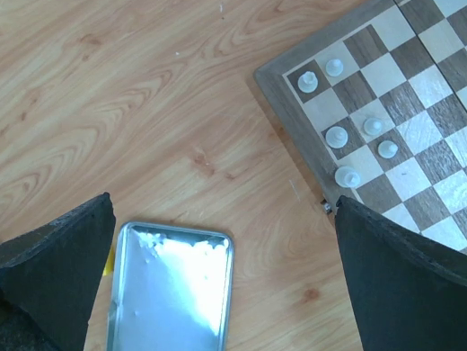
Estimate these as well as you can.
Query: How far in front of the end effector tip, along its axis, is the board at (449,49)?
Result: 8.3 inches more.
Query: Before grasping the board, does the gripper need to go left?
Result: nope
